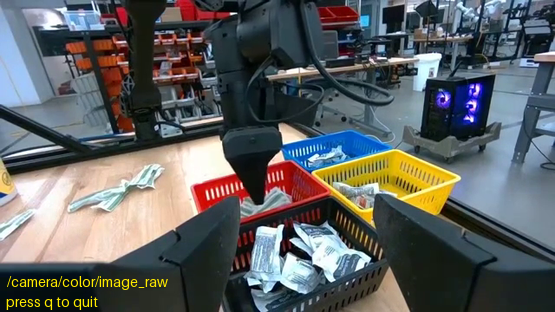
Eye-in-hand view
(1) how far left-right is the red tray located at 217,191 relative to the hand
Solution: Left 9.5 cm.
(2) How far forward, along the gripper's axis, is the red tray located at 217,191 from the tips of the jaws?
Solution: About 25.1 cm.
